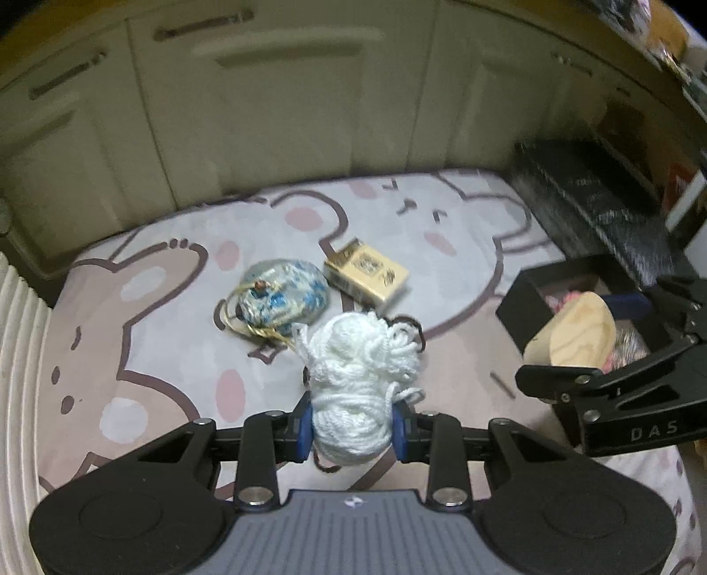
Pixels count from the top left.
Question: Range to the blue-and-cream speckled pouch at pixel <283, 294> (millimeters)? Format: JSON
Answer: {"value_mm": 299}

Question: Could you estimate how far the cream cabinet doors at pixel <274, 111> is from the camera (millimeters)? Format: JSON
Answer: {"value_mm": 358}

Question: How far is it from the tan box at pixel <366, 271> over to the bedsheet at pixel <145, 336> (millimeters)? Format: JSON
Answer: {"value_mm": 247}

